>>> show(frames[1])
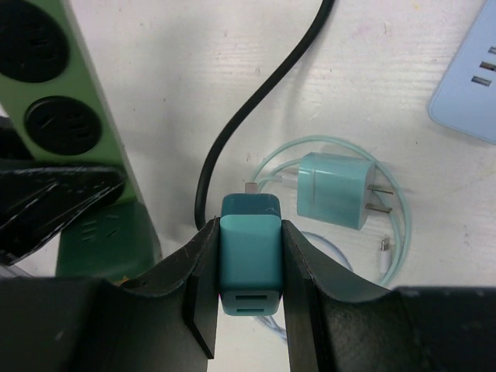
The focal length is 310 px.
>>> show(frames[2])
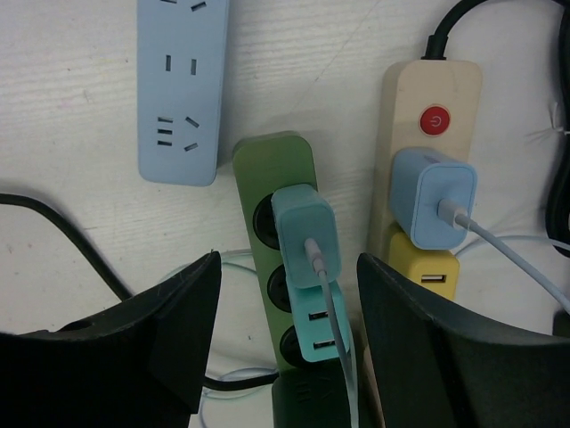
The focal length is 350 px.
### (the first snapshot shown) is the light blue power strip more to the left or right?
right

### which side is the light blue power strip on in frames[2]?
left

